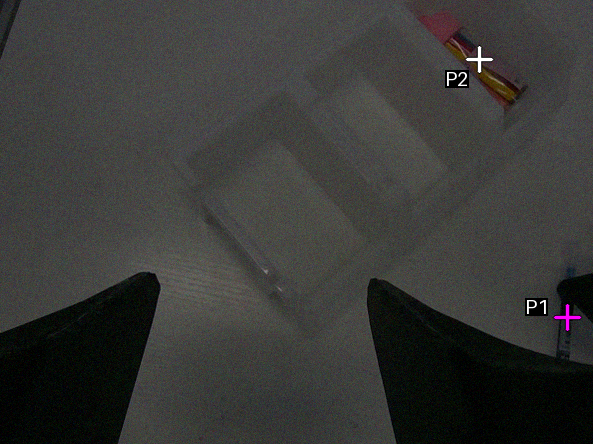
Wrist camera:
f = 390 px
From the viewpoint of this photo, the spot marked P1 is 38.4cm away.
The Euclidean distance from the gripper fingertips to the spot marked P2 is 37.1cm.
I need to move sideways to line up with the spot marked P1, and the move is 29.6cm right.
